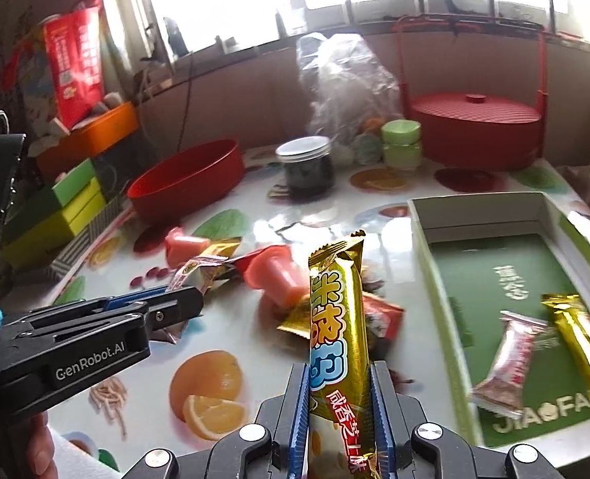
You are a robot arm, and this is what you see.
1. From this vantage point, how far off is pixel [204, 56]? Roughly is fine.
It's roughly 0.61 m from the lens.
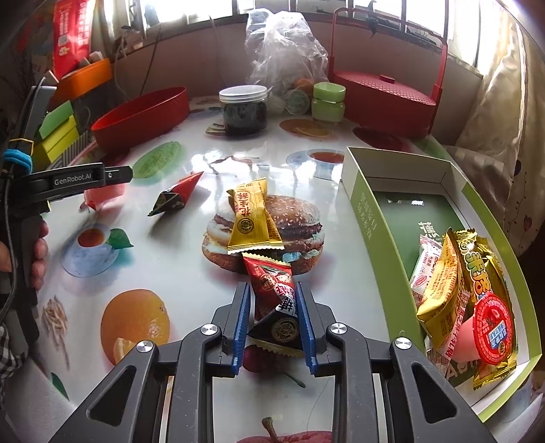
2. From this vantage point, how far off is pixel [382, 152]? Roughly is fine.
It's roughly 0.19 m from the lens.
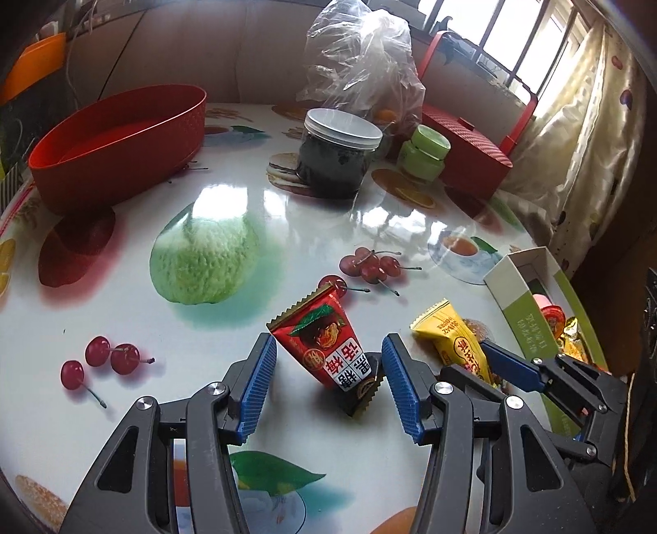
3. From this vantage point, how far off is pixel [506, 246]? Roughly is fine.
It's roughly 0.27 m from the lens.
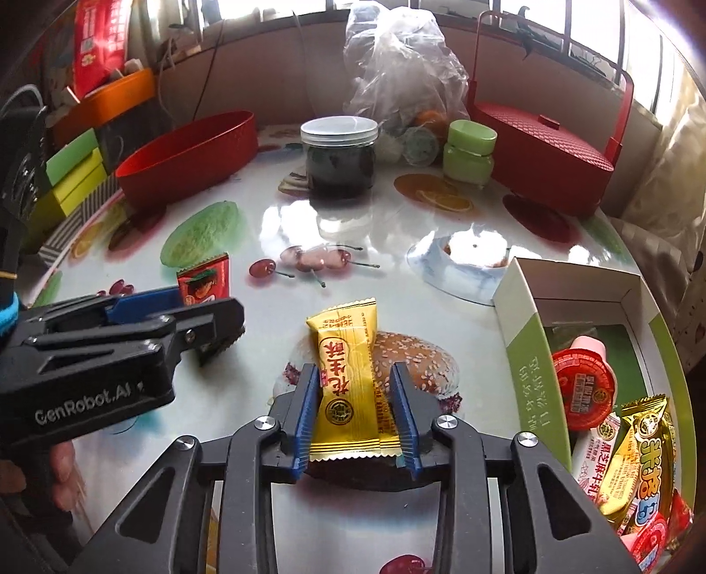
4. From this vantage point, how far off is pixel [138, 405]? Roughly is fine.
It's roughly 0.05 m from the lens.
